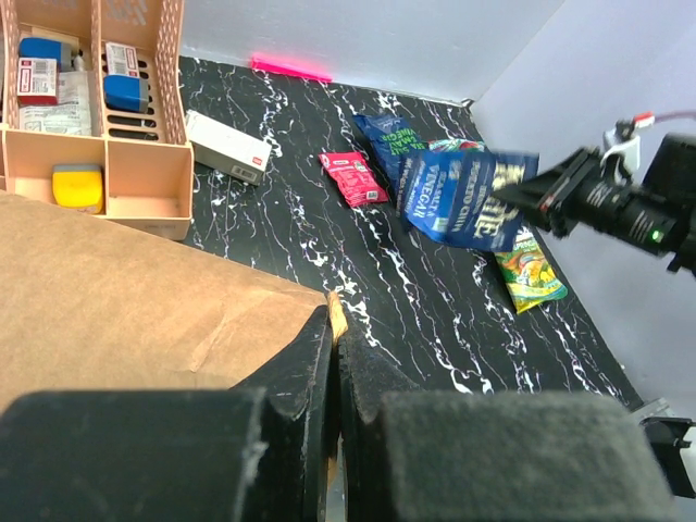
far object the point at column 571, row 457 vs the point at column 687, row 141:
point at column 687, row 141
the point at column 662, row 158 camera range (millimetres):
417
the point at column 256, row 313 camera range (millimetres):
234
range to the point at column 273, row 27 (millimetres):
698
